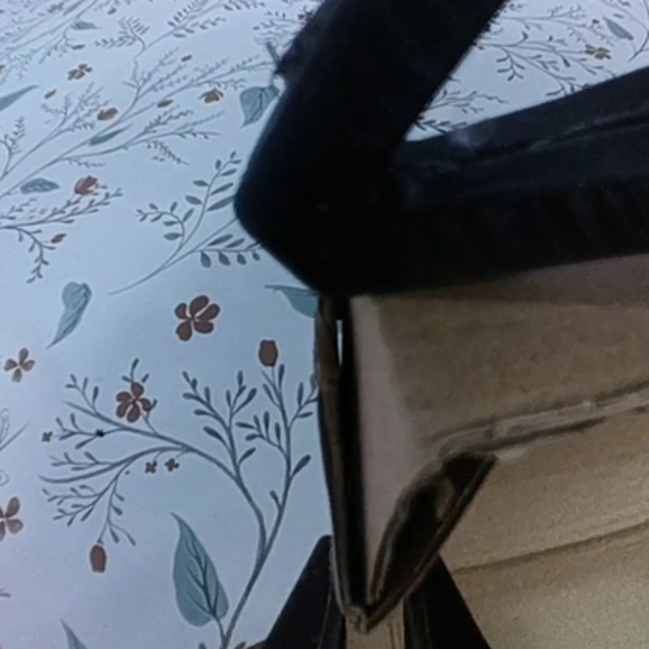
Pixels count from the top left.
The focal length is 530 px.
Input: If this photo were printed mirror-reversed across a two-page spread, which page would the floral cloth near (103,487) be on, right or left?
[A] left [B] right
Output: B
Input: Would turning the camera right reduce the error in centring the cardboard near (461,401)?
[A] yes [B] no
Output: A
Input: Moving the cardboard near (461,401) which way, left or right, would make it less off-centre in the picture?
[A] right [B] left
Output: B
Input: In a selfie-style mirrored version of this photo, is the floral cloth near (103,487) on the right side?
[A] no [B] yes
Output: B
